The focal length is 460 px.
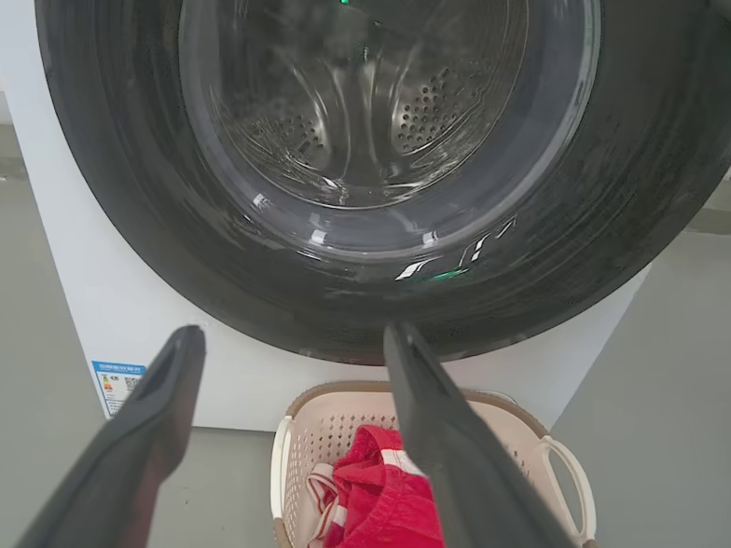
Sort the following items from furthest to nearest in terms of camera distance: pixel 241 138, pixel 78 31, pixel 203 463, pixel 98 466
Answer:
pixel 203 463 → pixel 241 138 → pixel 78 31 → pixel 98 466

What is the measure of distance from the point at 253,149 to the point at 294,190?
2.24 inches

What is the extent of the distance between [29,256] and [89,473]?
1.107m

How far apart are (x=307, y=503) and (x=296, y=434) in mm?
102

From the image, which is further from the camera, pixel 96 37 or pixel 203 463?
pixel 203 463

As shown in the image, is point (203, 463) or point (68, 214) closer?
point (68, 214)

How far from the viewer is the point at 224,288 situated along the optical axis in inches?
17.18

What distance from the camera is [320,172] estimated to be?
462 millimetres

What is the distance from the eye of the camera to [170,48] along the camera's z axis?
0.350 meters

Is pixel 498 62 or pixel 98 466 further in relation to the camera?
pixel 498 62

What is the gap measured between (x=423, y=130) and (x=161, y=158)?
0.242 metres

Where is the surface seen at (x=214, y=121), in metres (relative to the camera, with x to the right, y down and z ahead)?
(-0.137, -0.140, 0.407)

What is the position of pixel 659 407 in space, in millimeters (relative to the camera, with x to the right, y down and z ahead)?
(500, 231, 833)

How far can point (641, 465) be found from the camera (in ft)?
2.356

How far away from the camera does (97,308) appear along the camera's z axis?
0.484 metres

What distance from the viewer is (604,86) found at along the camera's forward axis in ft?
1.247

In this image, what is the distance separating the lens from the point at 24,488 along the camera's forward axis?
51.2 centimetres

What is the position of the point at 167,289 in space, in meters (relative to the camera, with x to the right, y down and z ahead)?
(-0.217, 0.018, 0.474)

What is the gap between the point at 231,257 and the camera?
42.7 cm

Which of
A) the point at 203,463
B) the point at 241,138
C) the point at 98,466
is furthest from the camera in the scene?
the point at 203,463

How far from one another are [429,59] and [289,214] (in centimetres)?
18.7

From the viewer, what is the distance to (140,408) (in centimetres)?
7.5

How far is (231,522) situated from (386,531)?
0.220 metres
